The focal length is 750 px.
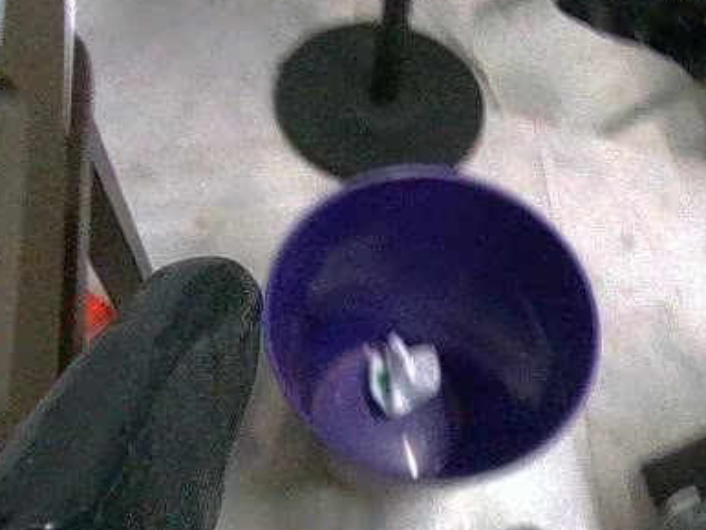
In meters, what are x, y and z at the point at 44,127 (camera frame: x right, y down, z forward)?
(-0.118, -0.054, 0.306)

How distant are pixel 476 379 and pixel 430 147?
33.6 centimetres

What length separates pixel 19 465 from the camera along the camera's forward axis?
2.52 inches

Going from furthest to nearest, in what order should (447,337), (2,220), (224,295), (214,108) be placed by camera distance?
1. (214,108)
2. (447,337)
3. (2,220)
4. (224,295)

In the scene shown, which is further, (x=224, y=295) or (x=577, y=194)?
(x=577, y=194)

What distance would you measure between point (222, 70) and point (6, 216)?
2.560 ft

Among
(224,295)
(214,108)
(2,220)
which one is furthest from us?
(214,108)

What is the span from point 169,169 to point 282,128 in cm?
14.8

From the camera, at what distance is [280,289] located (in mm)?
590

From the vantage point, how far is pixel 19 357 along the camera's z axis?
0.875ft

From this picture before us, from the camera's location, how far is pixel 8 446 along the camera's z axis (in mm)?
67

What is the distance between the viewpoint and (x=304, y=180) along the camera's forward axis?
954 millimetres

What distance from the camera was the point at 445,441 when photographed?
0.81m

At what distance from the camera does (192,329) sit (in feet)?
0.27

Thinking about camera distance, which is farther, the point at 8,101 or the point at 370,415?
the point at 370,415

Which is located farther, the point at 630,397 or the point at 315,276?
the point at 630,397

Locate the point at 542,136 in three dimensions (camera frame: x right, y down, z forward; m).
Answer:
(0.268, -0.182, 1.030)

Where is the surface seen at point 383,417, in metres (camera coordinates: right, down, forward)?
(0.034, 0.167, 0.817)

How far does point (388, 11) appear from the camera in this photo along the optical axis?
0.88m

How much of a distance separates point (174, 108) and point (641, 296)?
644mm

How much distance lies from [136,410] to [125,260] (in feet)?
2.16

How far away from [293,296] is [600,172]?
568 mm

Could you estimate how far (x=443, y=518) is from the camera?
789 millimetres
